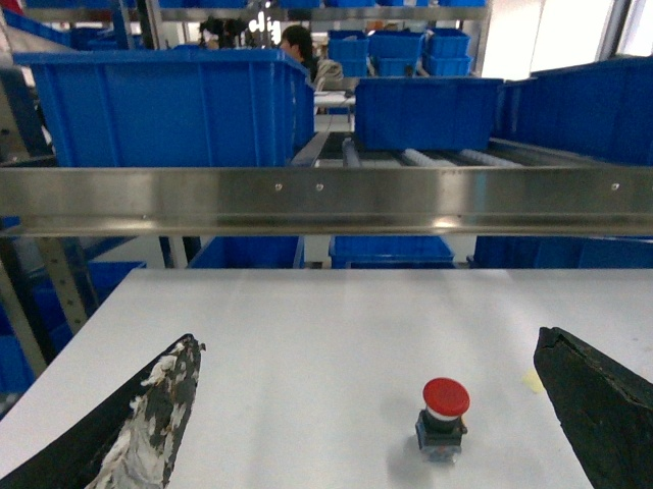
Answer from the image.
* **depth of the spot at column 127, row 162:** 57.3 cm.
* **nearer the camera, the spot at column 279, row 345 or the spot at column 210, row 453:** The spot at column 210, row 453.
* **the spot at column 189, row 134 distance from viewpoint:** 55.5 cm.
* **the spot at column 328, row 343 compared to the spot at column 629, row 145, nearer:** The spot at column 328, row 343.
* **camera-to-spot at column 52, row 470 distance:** 6.1 cm.
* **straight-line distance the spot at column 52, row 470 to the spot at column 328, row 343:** 45.4 cm.
